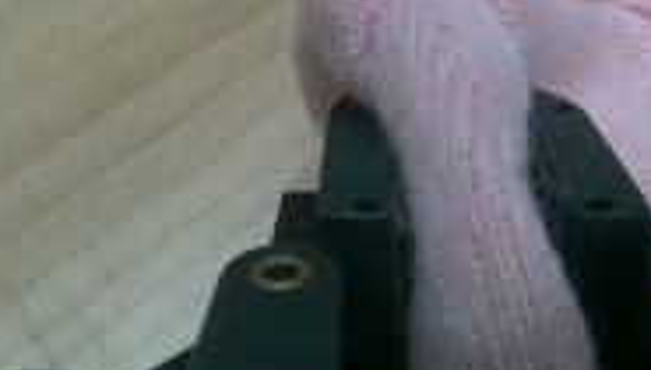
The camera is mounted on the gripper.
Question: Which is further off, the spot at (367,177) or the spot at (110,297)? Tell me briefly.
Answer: The spot at (110,297).

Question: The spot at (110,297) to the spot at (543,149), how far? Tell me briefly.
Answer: Roughly 89 millimeters.

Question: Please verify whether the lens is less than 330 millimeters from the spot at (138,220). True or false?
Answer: true

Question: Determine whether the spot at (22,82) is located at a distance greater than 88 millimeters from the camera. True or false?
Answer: true

